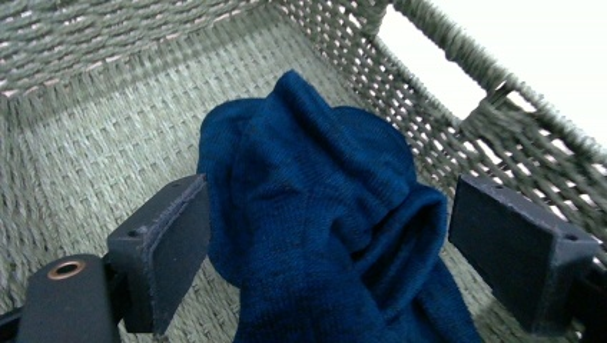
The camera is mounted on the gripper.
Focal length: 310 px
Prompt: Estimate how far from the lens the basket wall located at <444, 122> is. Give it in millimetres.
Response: around 194 millimetres

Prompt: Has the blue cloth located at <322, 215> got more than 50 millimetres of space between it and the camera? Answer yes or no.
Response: yes

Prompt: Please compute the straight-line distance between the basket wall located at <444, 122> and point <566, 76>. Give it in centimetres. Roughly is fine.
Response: around 20 centimetres

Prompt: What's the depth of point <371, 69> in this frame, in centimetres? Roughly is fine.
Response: around 23 centimetres

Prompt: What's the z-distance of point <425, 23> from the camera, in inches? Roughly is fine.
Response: around 6 inches

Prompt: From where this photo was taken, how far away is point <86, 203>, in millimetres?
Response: around 225 millimetres

